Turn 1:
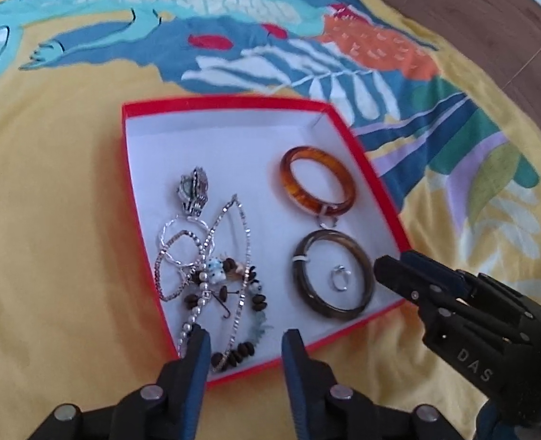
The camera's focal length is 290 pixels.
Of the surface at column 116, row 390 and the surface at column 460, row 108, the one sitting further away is the surface at column 460, row 108.
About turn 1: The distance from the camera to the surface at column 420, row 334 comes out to 225 mm.
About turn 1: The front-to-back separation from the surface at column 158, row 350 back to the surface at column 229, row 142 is 99 mm.
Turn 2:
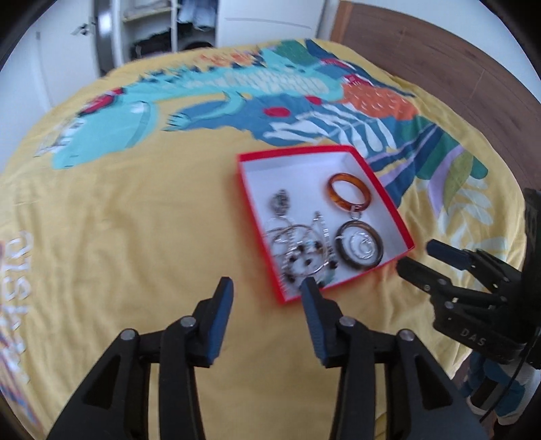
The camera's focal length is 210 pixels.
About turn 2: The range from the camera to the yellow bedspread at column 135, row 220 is 246 mm.
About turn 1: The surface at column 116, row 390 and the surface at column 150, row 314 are 53 mm apart.
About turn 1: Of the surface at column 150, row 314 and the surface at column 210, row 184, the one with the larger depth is the surface at column 210, row 184.
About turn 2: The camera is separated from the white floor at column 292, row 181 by 311 mm.
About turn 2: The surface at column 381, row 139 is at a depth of 410 mm.
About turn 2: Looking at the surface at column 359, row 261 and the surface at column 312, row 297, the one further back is the surface at column 359, row 261.
